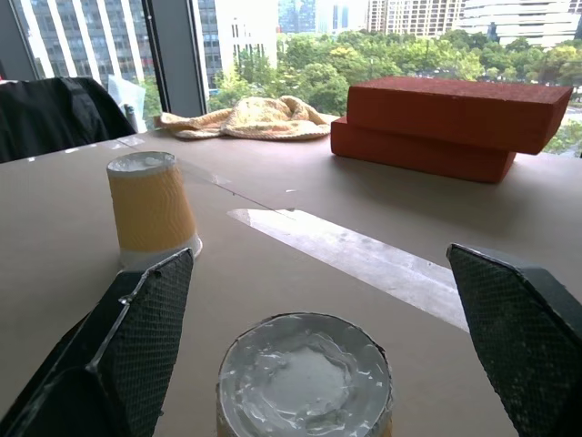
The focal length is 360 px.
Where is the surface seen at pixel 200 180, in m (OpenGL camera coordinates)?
(-0.112, 0.050, -0.471)

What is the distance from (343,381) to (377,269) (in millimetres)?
192

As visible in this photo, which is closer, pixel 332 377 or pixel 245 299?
pixel 332 377

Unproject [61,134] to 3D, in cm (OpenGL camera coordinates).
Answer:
(-48.5, 18.3, -76.7)

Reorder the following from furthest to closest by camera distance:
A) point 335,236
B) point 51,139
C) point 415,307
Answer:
point 51,139 > point 335,236 > point 415,307

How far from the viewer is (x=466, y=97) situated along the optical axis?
379mm

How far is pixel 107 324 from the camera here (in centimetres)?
6.3

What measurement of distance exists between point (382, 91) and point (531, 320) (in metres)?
0.419

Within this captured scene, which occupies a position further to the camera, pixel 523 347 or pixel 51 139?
pixel 51 139

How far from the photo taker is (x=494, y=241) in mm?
314

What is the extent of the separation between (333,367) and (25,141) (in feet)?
2.818

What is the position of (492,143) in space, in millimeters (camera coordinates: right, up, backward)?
(220, 80, -380)

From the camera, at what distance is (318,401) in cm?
10.3

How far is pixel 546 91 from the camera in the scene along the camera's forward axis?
1.258ft

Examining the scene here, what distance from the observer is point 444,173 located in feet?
1.440

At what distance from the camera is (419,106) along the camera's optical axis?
1.367 feet

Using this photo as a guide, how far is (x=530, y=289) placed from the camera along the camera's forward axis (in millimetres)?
69

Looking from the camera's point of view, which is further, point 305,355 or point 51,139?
point 51,139

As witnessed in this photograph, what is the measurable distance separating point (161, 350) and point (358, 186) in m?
0.378

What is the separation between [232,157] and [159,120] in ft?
0.870

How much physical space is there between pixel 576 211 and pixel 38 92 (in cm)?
94.9

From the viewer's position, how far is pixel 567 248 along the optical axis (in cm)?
29.9

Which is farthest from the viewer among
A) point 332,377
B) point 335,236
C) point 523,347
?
point 335,236
